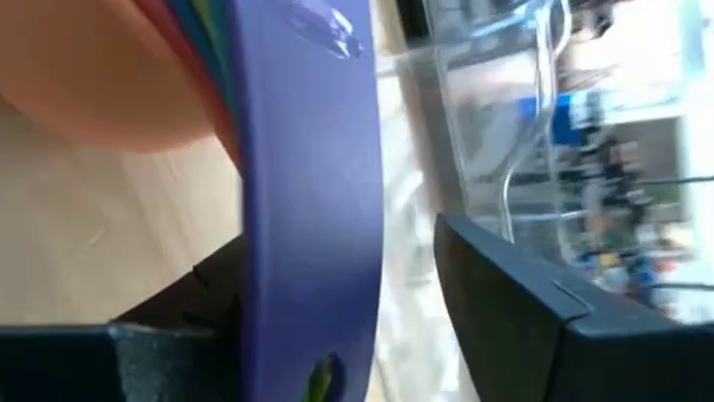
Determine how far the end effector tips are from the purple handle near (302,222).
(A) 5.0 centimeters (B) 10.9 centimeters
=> (A)
